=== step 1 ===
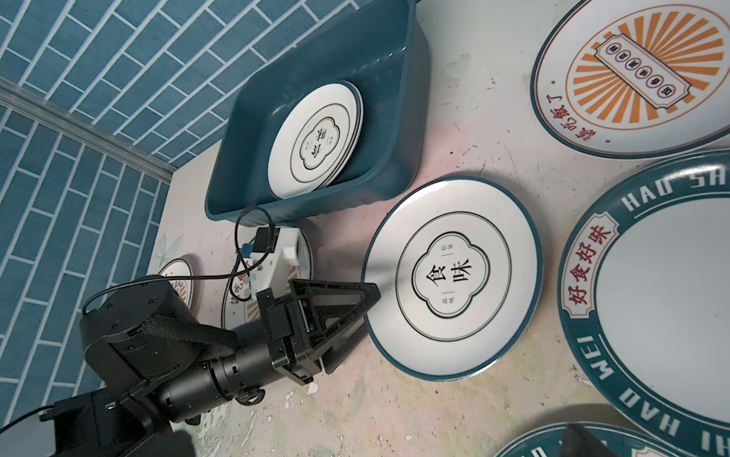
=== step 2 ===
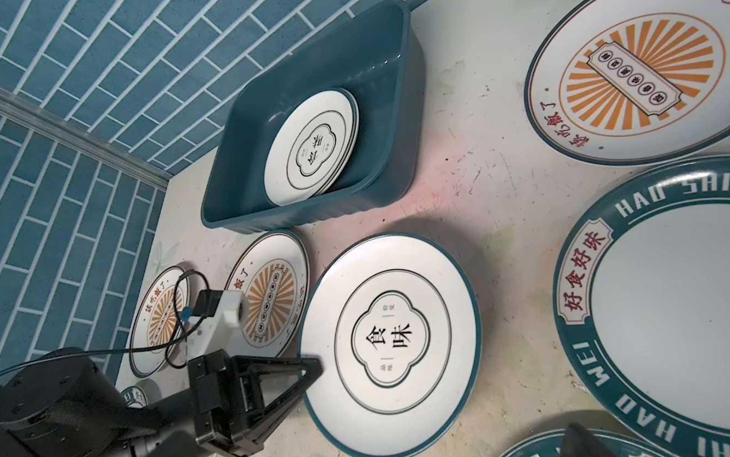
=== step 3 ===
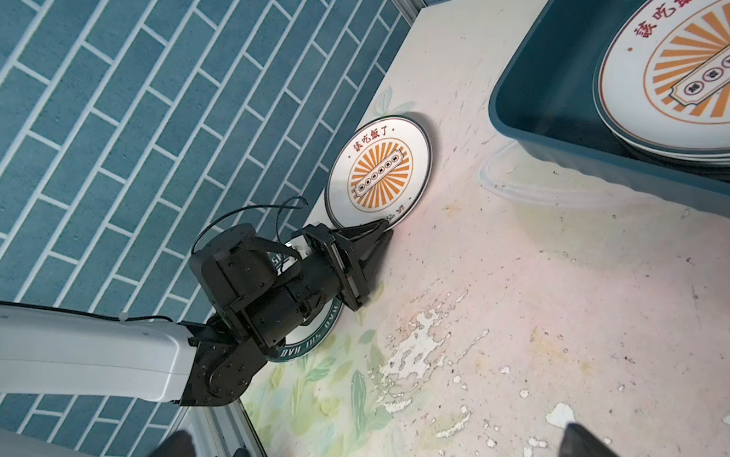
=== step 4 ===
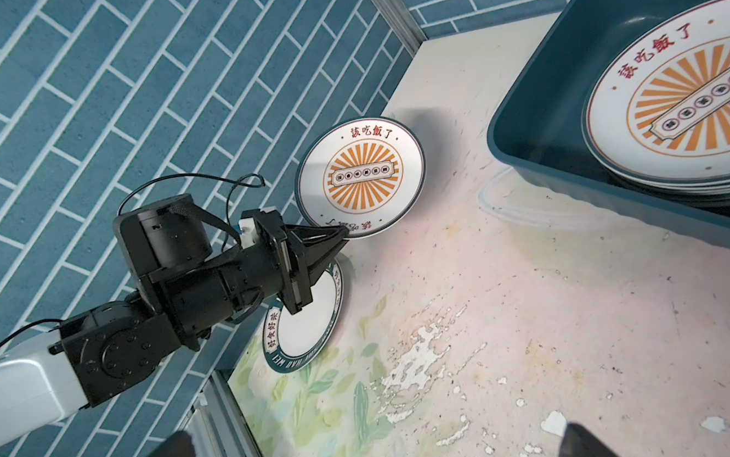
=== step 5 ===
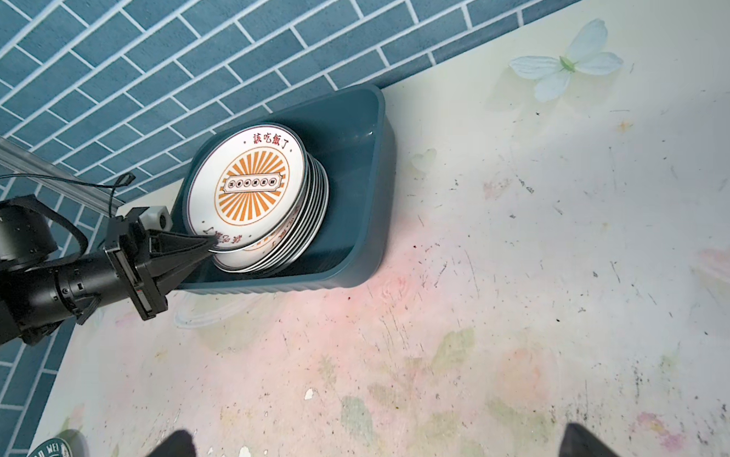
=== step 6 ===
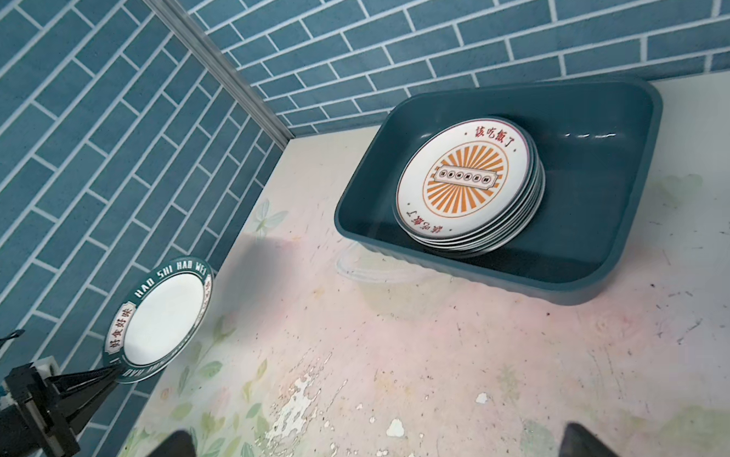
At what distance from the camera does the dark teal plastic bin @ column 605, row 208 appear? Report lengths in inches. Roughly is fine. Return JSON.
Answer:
{"answer_in": 16}
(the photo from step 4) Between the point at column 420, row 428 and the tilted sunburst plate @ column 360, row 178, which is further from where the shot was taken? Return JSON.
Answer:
{"answer": "tilted sunburst plate @ column 360, row 178"}
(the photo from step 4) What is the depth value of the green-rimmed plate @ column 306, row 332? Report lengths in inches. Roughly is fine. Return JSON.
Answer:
{"answer_in": 22}
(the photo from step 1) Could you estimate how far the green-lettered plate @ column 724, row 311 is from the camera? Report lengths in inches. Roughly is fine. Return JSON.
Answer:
{"answer_in": 9}
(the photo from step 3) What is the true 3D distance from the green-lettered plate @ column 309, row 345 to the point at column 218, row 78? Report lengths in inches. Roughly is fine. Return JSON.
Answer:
{"answer_in": 16}
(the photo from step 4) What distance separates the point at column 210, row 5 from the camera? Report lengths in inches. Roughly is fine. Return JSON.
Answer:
{"answer_in": 23}
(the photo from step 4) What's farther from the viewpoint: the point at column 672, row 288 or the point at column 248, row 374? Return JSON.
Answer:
{"answer": "point at column 248, row 374"}
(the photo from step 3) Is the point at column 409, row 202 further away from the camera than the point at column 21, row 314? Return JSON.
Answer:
{"answer": true}
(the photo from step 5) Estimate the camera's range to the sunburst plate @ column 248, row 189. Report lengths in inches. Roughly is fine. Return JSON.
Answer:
{"answer_in": 20}
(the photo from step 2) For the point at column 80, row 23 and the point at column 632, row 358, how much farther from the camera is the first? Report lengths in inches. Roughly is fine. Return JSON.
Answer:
{"answer_in": 14}
